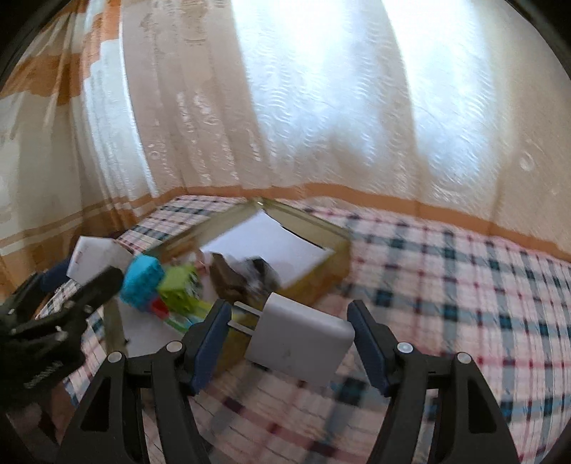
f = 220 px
- the carton at <321, 281> z-depth: 218 mm
- the blocks at <142, 278> camera depth: 215 mm
- lens-to-plaid sheet at <464, 285> distance: 206 mm
- the point at <387, 292> depth: 227 mm
